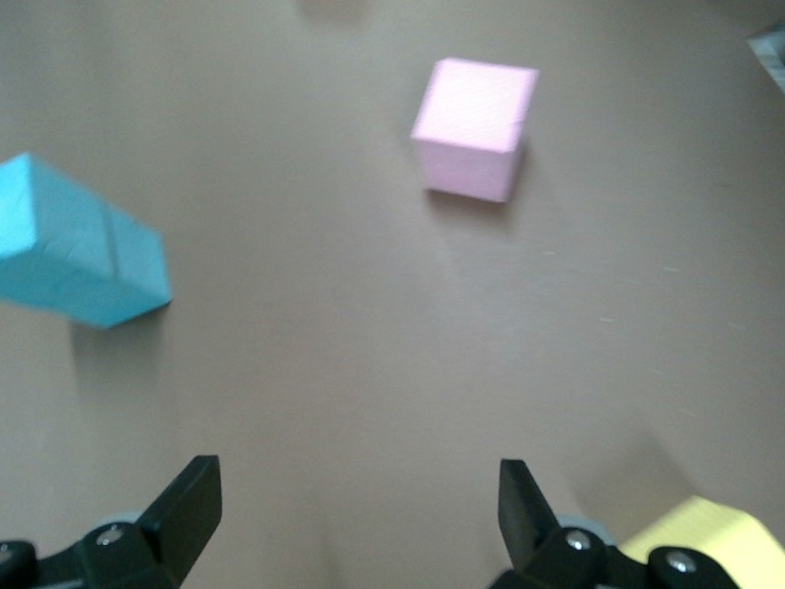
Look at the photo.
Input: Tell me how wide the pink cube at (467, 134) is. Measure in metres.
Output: My estimate is 0.07 metres.
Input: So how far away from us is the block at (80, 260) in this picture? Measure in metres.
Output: Close to 0.29 metres.
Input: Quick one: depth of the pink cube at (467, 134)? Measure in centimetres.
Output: I'd say 29 centimetres.
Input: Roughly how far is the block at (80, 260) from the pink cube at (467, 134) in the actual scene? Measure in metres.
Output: It's about 0.25 metres.
